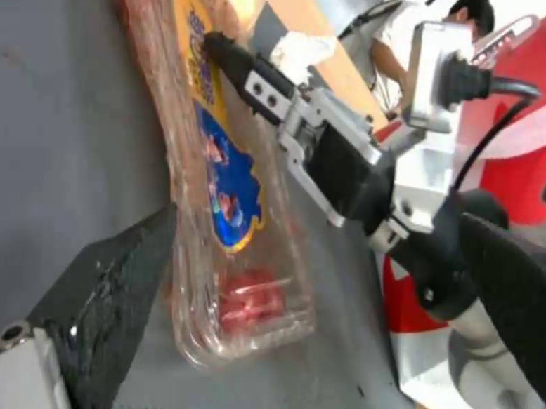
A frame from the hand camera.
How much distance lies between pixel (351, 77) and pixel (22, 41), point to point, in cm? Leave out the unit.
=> 67.1
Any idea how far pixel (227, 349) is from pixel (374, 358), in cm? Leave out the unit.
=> 20.2
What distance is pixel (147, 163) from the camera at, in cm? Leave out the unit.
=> 19.6
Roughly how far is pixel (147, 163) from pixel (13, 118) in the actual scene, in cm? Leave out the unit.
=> 6.2
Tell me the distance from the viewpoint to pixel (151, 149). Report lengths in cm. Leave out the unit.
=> 20.1
